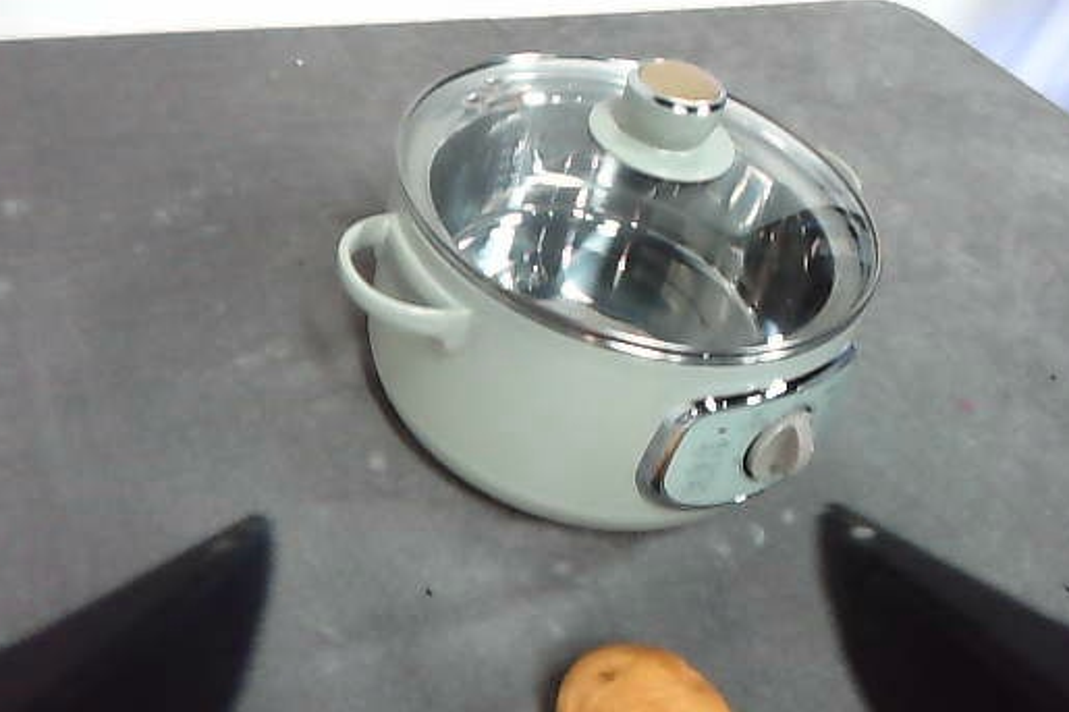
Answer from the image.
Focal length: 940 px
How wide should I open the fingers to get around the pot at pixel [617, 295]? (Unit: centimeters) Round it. 21 centimeters
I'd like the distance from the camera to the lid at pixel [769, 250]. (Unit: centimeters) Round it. 53 centimeters
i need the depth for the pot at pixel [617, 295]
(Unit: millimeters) 569 millimeters
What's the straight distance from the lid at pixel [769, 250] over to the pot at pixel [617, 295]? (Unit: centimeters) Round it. 9 centimeters
